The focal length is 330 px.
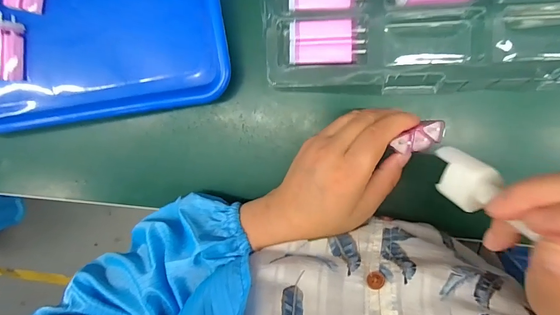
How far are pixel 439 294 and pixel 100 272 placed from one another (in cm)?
29.9

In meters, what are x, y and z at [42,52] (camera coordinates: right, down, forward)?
(-0.270, -0.120, 0.370)

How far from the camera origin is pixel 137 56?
0.394 meters

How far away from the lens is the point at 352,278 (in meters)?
0.235

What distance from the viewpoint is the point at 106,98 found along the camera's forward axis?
35.9 cm

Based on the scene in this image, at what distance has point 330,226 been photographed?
0.257m

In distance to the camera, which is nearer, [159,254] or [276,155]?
[159,254]

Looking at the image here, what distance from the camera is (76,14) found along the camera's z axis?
0.362m

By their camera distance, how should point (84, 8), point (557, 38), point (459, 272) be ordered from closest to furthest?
point (459, 272), point (557, 38), point (84, 8)

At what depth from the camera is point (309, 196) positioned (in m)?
0.259

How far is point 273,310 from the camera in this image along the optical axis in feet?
0.706

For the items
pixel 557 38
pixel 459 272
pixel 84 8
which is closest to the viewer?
pixel 459 272

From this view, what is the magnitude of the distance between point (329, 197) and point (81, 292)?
0.790ft

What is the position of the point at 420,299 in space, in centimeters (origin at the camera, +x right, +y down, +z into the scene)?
(9.4, 9.4, 22.0)

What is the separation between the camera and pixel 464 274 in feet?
0.742

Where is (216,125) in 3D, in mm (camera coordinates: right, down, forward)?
(-68, -34, 348)

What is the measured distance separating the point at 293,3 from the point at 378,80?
10.8 centimetres

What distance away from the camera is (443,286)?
222 millimetres

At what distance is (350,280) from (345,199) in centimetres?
5.6

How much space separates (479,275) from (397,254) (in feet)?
0.179

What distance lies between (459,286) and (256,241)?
0.156 m

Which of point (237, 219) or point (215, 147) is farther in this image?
point (215, 147)
